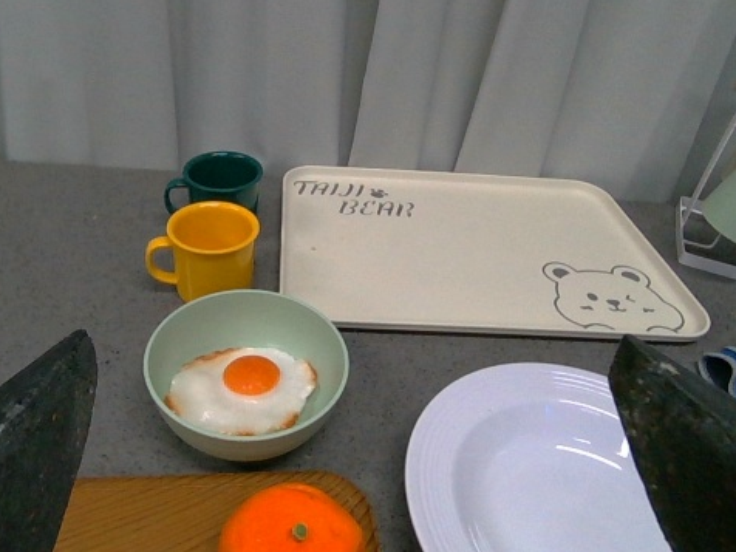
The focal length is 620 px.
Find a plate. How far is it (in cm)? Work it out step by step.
Pixel: (387, 248)
Edges: (281, 244), (664, 261)
Size in the image = √((664 − 281)² + (261 − 244)²) = 383 px
Actual size ≈ 38.5 cm
Distance from the camera = focal length × actual size ÷ size in the image = 620 × 38.5 ÷ 383 = 62.3 cm
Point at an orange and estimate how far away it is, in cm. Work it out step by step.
Pixel: (289, 548)
Edges: (220, 542), (362, 542)
Size in the image = 362 − 220 = 142 px
Actual size ≈ 6.8 cm
Distance from the camera = focal length × actual size ÷ size in the image = 620 × 6.8 ÷ 142 = 29.7 cm
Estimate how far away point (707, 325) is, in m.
0.537
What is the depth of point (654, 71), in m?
0.639
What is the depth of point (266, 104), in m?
0.683
